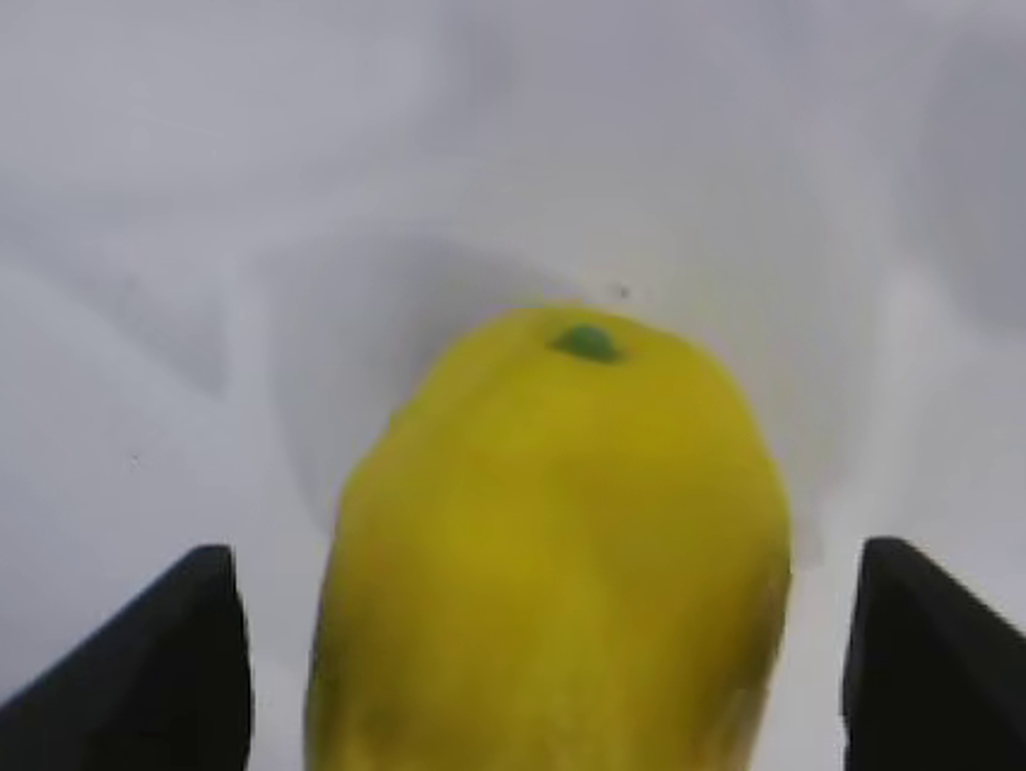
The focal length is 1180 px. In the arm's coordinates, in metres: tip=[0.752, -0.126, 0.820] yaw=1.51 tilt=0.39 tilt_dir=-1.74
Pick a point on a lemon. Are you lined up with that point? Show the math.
Lemon: pixel (545, 663)
Going straight down, the gripper lands at: (537, 623)
Gap right in the picture: about 0.007 m
Gap up in the picture: about 0.006 m, ignoring height (the point only appears below the landing spot because of the viewpoint)
Picture right, in the arm's axes = (cos(yaw), sin(yaw)) = (cos(1.51), sin(1.51)) = (0.061, 0.998)
Picture up, in the arm's axes = (-sin(yaw), cos(yaw)) = (-0.998, 0.061)
Move = gap right * picture right + gap up * picture up = 0.007 * (0.061, 0.998) + 0.006 * (-0.998, 0.061) = (-0.006, 0.007) m
Target = tip + move = (0.752, -0.126) + (-0.006, 0.007) = (0.746, -0.119) m
Distance to move = sqrt((-0.006)^2 + 0.007^2) = 0.009 m
Lined up (within 0.02 m)? 0.009 < 0.02, so yes
